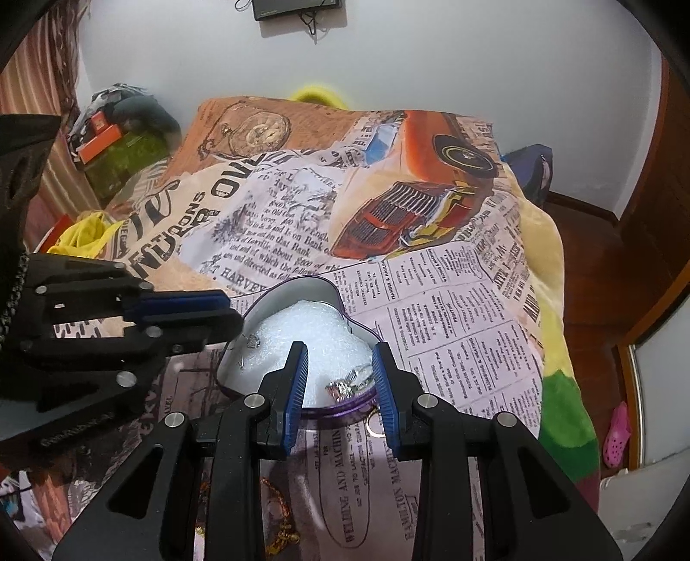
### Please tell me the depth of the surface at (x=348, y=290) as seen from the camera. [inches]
I'd say 8.4 inches.

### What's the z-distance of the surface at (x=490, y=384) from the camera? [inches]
The camera is 5.7 inches from the surface at (x=490, y=384).

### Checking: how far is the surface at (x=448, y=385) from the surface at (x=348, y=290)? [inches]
Around 4.2 inches, point to point.

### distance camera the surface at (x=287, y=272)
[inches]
Its depth is about 9.3 inches.

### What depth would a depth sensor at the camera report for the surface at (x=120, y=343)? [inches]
Around 2.9 inches.

